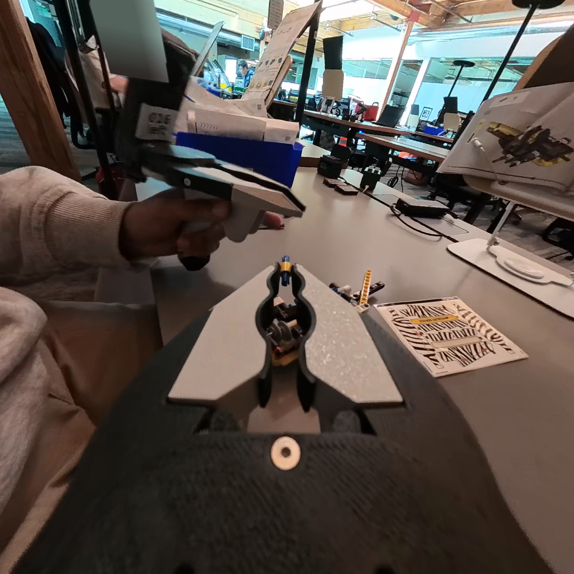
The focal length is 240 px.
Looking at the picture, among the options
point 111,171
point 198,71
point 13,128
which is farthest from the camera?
point 13,128

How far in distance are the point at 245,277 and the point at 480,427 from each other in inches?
10.81

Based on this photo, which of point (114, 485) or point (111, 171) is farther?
point (111, 171)

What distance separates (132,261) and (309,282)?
26.0cm

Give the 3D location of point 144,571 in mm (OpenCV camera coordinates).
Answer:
(-22, 43, 36)

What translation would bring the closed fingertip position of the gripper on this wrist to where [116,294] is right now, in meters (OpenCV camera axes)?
(-0.495, 0.036, 0.544)

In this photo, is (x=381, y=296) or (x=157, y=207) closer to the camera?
(x=157, y=207)

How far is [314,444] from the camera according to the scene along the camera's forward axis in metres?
0.051

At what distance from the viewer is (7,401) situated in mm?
139

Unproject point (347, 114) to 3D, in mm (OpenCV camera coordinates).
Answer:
(591, -1677, 2339)

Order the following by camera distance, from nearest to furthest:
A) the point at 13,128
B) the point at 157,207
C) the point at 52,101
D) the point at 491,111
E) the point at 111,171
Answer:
the point at 157,207
the point at 491,111
the point at 111,171
the point at 52,101
the point at 13,128

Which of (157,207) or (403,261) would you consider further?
(403,261)

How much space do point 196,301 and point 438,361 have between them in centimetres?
26.4

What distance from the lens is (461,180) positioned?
1605 millimetres

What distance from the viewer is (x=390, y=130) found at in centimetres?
235.4

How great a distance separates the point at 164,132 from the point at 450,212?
70.5 centimetres

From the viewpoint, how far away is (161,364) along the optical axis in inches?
2.89

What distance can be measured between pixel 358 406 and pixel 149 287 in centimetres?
74.8

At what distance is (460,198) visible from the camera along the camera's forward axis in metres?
2.118

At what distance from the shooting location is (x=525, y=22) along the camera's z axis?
223.9cm

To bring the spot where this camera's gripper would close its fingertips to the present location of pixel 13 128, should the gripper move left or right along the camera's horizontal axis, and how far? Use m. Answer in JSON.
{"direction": "left", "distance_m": 3.340}

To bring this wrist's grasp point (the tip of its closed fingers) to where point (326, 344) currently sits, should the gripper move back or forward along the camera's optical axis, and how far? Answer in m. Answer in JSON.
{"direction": "back", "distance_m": 0.072}

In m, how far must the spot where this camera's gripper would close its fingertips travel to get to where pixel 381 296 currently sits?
0.218

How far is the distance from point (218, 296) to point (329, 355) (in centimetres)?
22.0

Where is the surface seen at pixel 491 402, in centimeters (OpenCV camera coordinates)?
(18.8, 10.7, 22.2)

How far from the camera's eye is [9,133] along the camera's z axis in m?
2.779

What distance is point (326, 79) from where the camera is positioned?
2.503m
